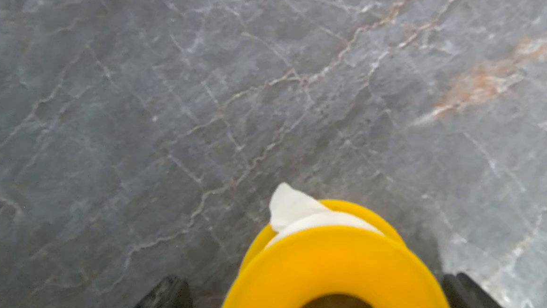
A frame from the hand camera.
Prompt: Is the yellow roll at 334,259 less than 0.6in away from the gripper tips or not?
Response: no

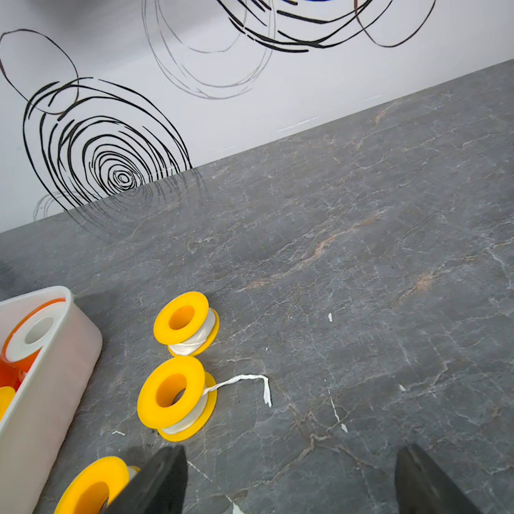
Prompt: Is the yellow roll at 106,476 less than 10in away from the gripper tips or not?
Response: yes

